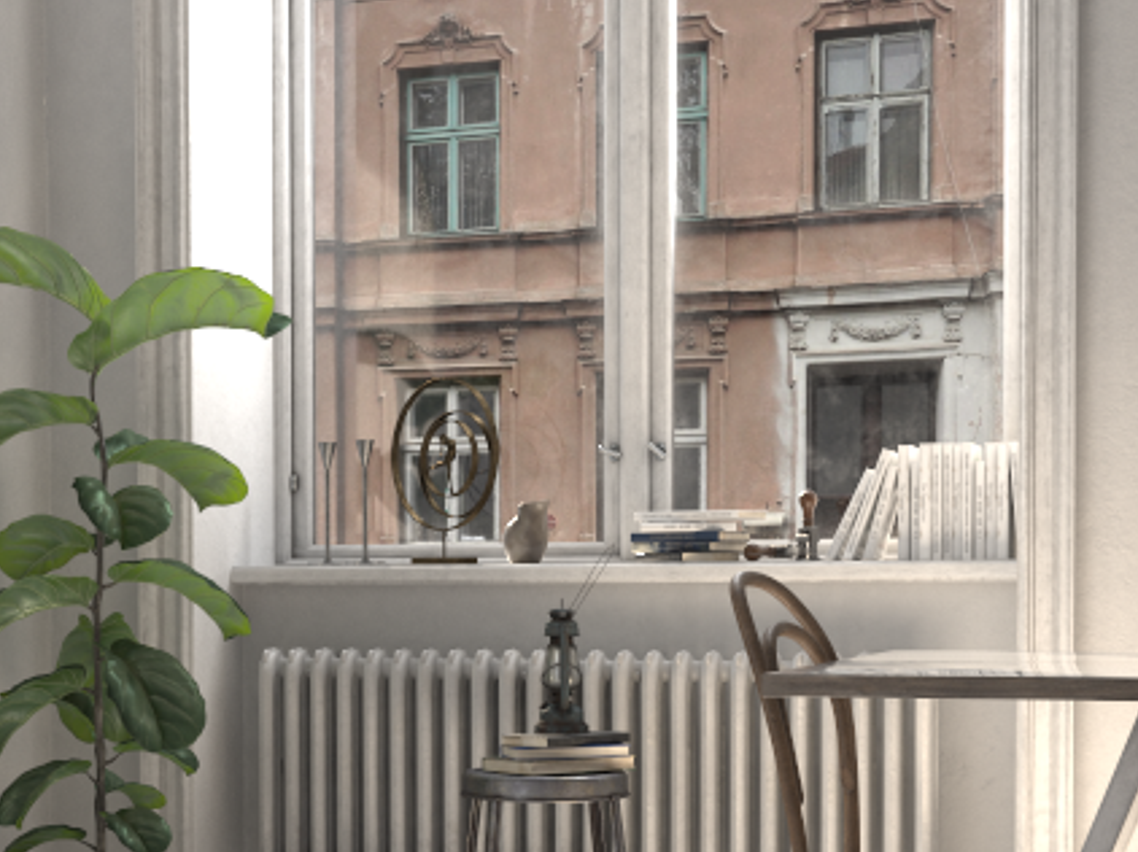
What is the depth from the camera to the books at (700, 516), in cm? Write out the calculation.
Edge pixels: (636, 517), (782, 517)
Physical size parallel to the image plane ≈ 32.2 cm
Size in pixels = 782 - 636 = 146 px
Focal length ≈ 2390 px
Distance from the camera = focal length × physical size / size in pixels = 2390 × 32.2 / 146 = 527.1 cm
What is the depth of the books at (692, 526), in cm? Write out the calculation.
Edge pixels: (652, 525), (739, 526)
Physical size parallel to the image plane ≈ 19.2 cm
Size in pixels = √((739 - 652)² + (526 - 525)²) = 87 px
Distance from the camera = focal length × physical size / size in pixels = 2390 × 19.2 / 87 = 527.4 cm
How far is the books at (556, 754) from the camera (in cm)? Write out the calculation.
Edge pixels: (501, 752), (630, 758)
Physical size parallel to the image plane ≈ 26.1 cm
Size in pixels = √((630 - 501)² + (758 - 752)²) = 129 px
Distance from the camera = focal length × physical size / size in pixels = 2390 × 26.1 / 129 = 483.6 cm
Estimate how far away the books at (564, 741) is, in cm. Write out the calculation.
Edge pixels: (501, 743), (629, 741)
Physical size parallel to the image plane ≈ 25.9 cm
Size in pixels = √((629 - 501)² + (743 - 741)²) = 128 px
Distance from the camera = focal length × physical size / size in pixels = 2390 × 25.9 / 128 = 483.6 cm
